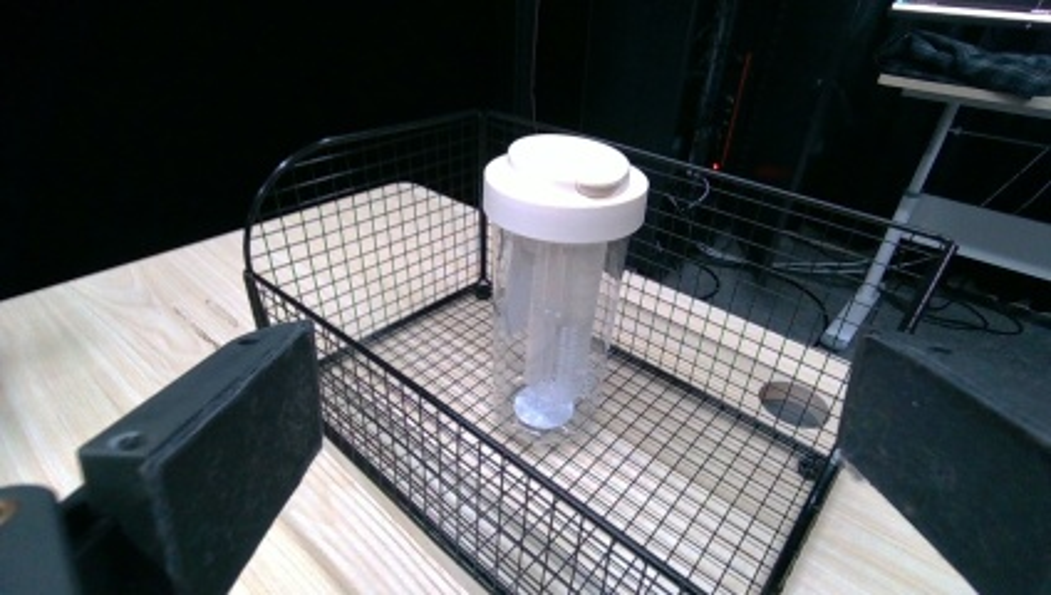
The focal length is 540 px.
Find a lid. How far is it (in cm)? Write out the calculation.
Position in the image: (566, 189)
Opposite edges: (484, 188), (645, 188)
Apparent size = 645 - 484 = 161 px
Actual size ≈ 8.1 cm
Depth = focal length * actual size / apparent size = 540 * 8.1 / 161 = 27.2 cm
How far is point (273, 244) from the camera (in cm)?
57.0
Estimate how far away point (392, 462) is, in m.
0.324
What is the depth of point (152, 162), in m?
1.008
